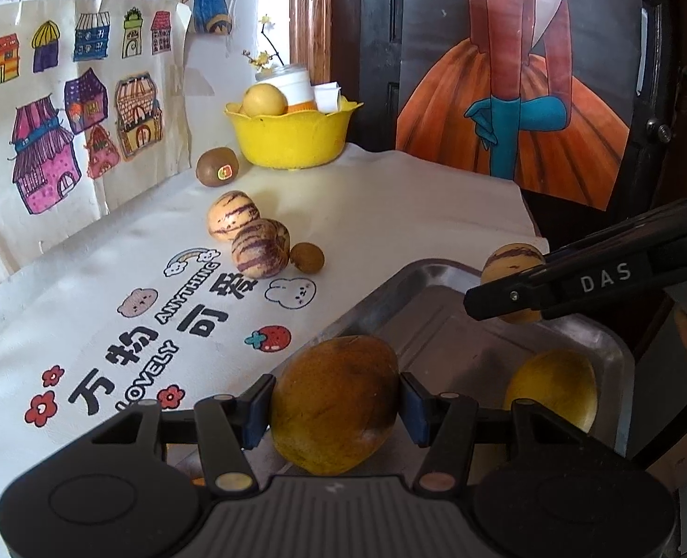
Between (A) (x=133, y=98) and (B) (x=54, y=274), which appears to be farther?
(A) (x=133, y=98)

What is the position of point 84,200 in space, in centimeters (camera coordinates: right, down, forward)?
(-27.5, -8.8, 28.7)

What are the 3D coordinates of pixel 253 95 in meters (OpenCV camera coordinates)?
(-0.117, -0.245, 0.403)

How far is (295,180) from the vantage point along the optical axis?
0.48 metres

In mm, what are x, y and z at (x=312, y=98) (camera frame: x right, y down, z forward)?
(-46, -276, 477)

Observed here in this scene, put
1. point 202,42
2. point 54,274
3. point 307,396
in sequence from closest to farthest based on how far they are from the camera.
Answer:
point 307,396 < point 54,274 < point 202,42

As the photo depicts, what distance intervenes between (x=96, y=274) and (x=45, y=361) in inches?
4.64

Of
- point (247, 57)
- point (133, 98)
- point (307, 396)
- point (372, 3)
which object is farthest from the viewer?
point (372, 3)

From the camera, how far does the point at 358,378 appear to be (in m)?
0.12

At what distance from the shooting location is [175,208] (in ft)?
1.33

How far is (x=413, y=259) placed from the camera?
32.1 centimetres

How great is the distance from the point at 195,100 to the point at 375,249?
367mm

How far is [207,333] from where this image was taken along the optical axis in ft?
0.77

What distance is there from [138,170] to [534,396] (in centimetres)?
45.1

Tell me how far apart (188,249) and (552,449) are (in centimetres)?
34.2

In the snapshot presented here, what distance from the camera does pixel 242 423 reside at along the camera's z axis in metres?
0.10

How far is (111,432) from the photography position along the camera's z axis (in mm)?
67

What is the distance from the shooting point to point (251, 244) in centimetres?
25.9

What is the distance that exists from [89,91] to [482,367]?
1.464 feet

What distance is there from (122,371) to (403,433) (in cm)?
18.8

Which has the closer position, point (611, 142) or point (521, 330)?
point (521, 330)

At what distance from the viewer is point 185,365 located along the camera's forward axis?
209 mm

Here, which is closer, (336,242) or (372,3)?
(336,242)
